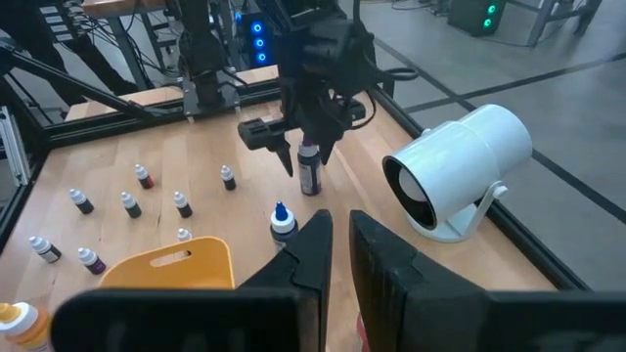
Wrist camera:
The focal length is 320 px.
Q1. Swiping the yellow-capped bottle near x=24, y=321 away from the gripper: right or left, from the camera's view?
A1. Left

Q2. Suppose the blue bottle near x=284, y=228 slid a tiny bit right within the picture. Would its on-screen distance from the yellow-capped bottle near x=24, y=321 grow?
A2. Yes

